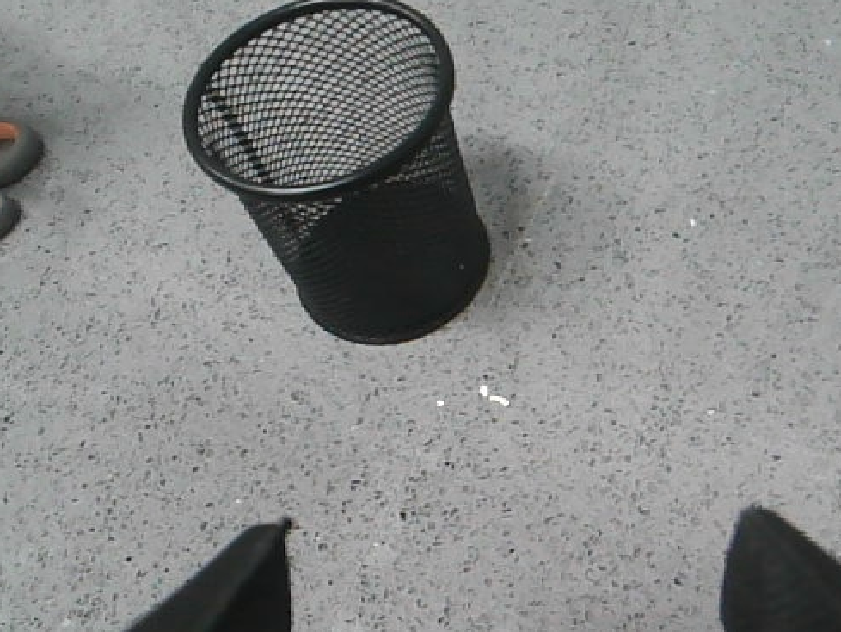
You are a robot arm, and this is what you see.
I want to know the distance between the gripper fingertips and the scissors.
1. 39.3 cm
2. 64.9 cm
1. 39.3 cm
